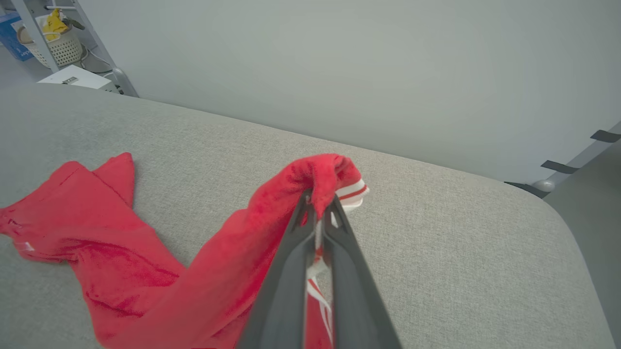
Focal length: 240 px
The spot at pixel 392,39 appears at a camera distance of 401 mm.
The real-world distance between the spot at pixel 487,332 and the spot at pixel 535,166 is approximately 441 mm.
Checking the spot at pixel 487,332 against the spot at pixel 312,35, the farther from the camera turns out to be the spot at pixel 312,35.
As the crow flies, the spot at pixel 510,208 to the spot at pixel 61,115 is 715 mm.
distance from the spot at pixel 312,35 to the spot at pixel 392,39 is roughly 142 mm
Relative to the camera, the spot at pixel 61,115 sits at a depth of 386 mm.
The spot at pixel 59,90 lies at roughly 443 mm from the camera.
Of the spot at pixel 510,208 and the spot at pixel 535,166, the shallower in depth is the spot at pixel 510,208.
